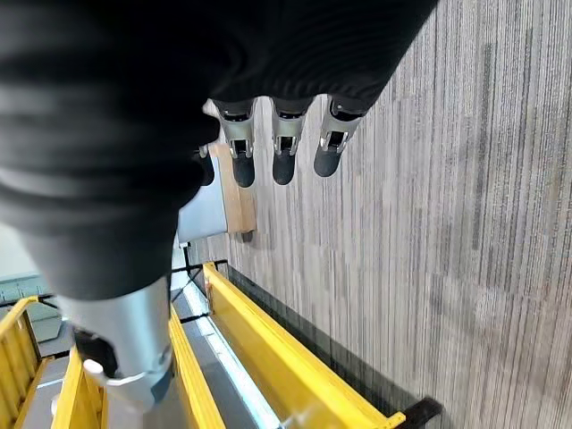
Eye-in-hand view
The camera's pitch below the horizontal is 31°.
